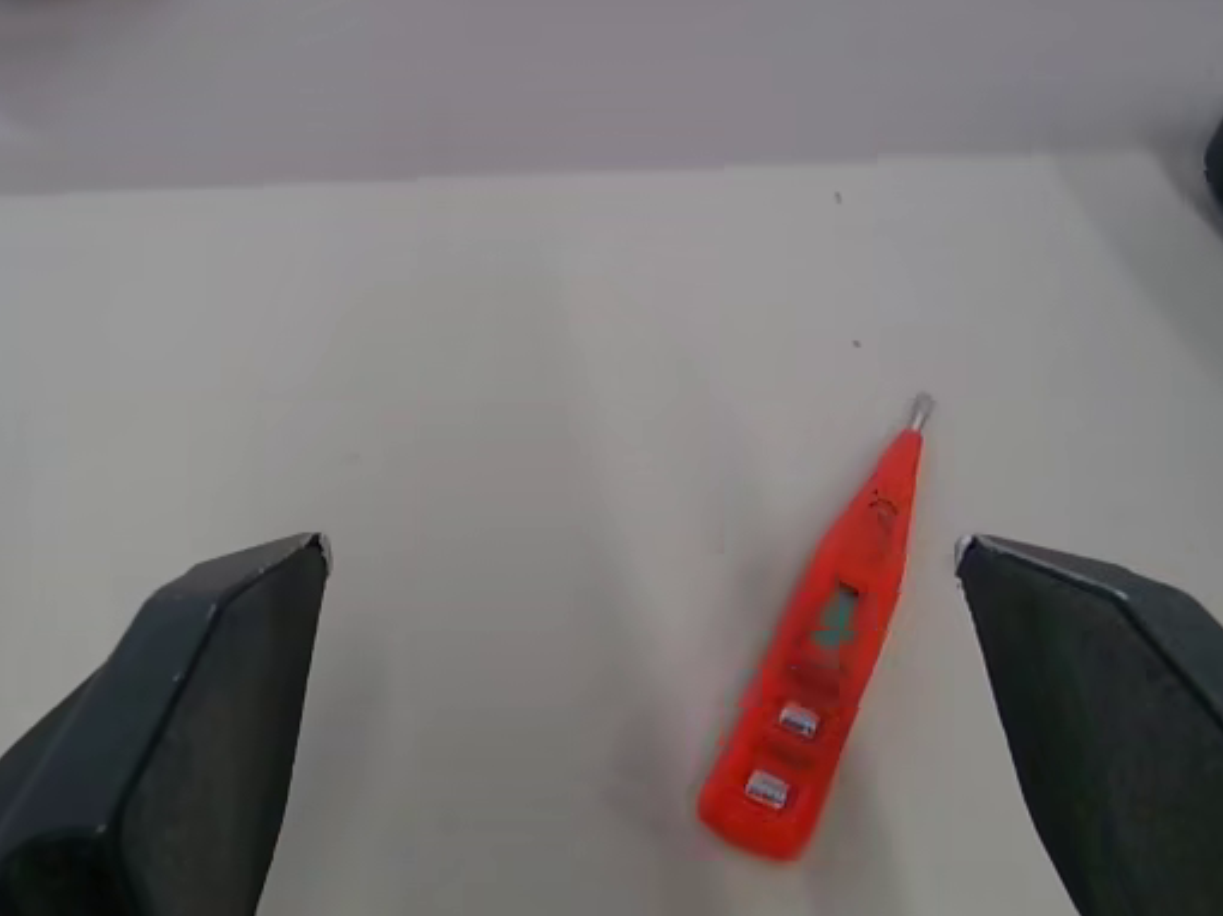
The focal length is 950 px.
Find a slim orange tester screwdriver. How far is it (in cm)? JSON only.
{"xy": [770, 780], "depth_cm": 15.3}
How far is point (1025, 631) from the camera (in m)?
0.090
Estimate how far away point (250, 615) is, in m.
0.079
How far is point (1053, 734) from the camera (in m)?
0.084
